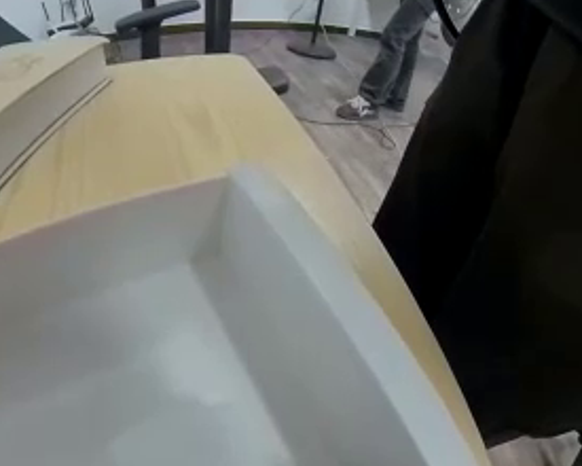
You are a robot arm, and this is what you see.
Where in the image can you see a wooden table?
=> [174, 128]
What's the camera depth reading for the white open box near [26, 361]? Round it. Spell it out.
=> Eleven centimetres
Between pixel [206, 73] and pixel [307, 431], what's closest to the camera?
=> Pixel [307, 431]
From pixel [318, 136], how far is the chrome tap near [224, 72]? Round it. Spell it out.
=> No chrome tap in this image
